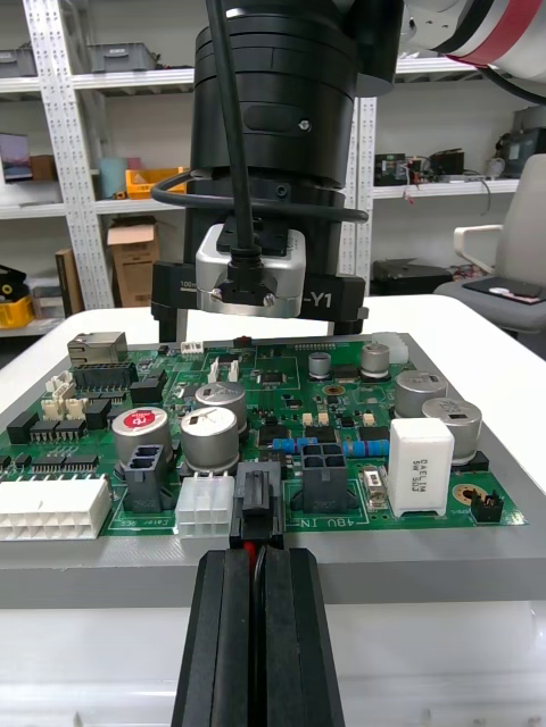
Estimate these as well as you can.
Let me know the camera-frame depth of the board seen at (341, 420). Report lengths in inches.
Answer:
approximately 6.9 in
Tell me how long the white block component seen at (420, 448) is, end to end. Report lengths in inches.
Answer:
approximately 1.0 in
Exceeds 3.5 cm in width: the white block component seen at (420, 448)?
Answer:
no
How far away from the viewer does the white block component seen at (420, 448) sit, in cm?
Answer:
approximately 11.4 cm
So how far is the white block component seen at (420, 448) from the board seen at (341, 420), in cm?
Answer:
approximately 6.1 cm
